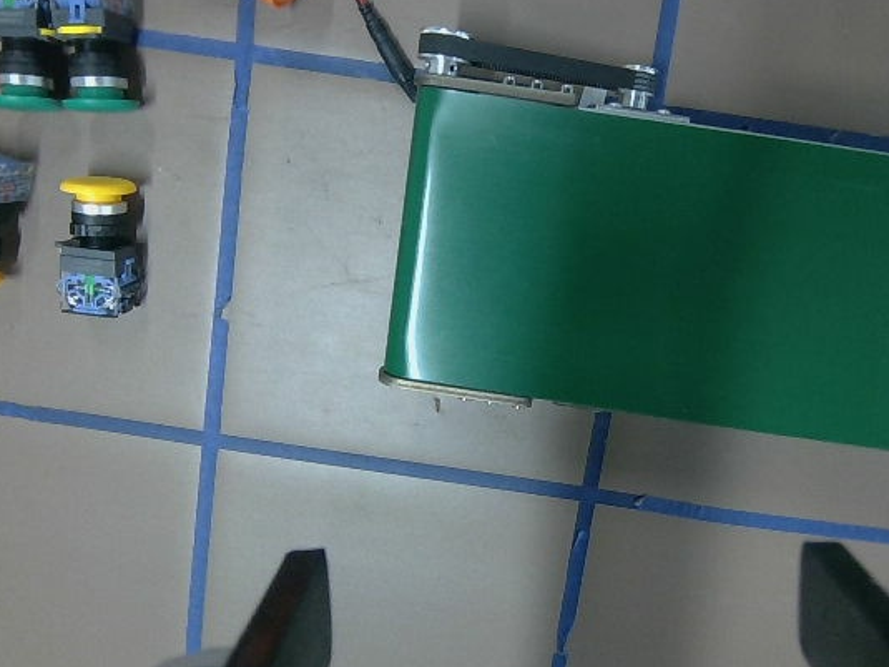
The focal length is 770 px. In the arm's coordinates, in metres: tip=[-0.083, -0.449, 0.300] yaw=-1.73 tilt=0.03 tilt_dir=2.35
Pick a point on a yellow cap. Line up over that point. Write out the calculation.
Yellow cap: at (88, 190)
Going straight down, the gripper lands at: (533, 337)
Error right in the image ≈ -0.246 m
Error up in the image ≈ 0.079 m
Image right, in the arm's axes = (cos(yaw), sin(yaw)) = (cos(-1.73), sin(-1.73)) = (-0.159, -0.987)
Image up, in the arm's axes = (-sin(yaw), cos(yaw)) = (0.987, -0.159)
Move = error right × image right + error up × image up = -0.246 × (-0.159, -0.987) + 0.079 × (0.987, -0.159) = (0.117, 0.230) m
Goal = tip + move = (-0.083, -0.449) + (0.117, 0.230) = (0.034, -0.219) m
Distance to move = √(0.117² + 0.230²) = 0.258 m
Already lined up (within 0.02 m)? 0.258 ≥ 0.02, so no
